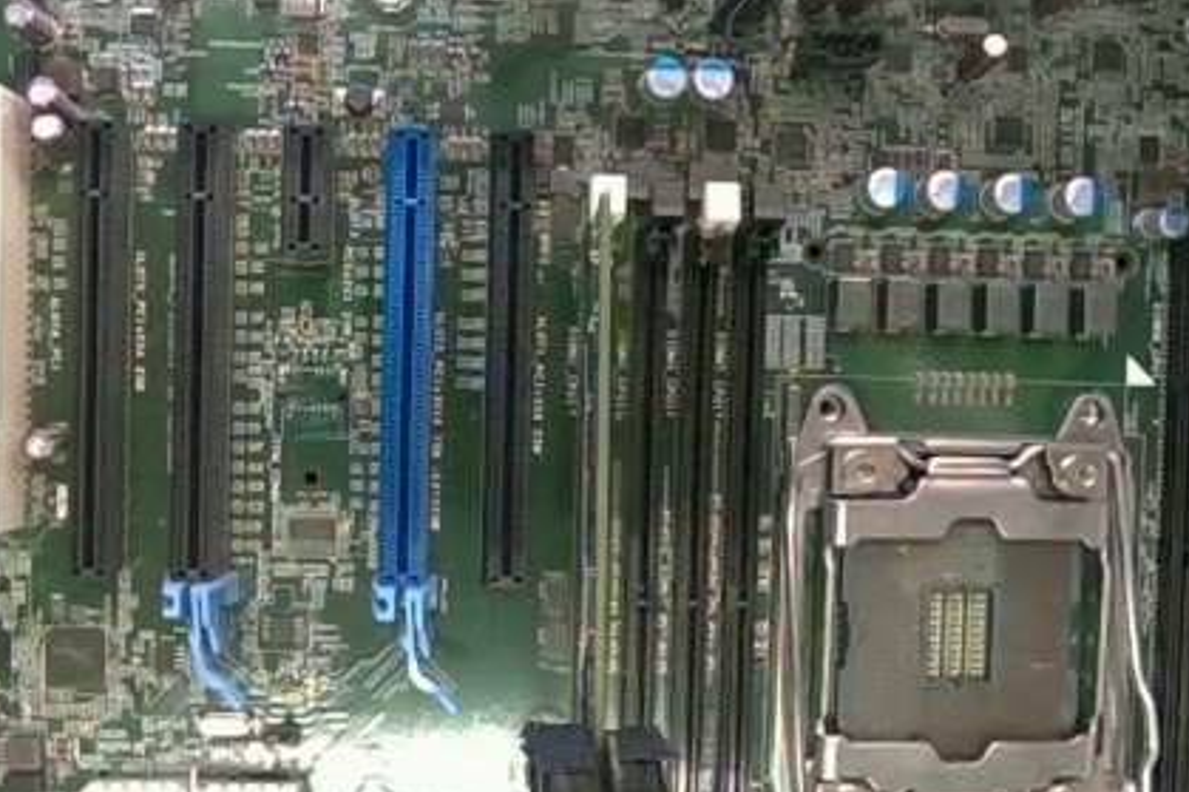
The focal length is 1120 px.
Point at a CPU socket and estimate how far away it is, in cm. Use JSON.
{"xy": [960, 674], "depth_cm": 23.5}
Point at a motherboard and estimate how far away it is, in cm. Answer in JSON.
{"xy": [404, 356], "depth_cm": 22.3}
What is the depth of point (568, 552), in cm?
23.4
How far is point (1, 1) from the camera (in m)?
0.225
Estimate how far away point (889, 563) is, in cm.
23.3
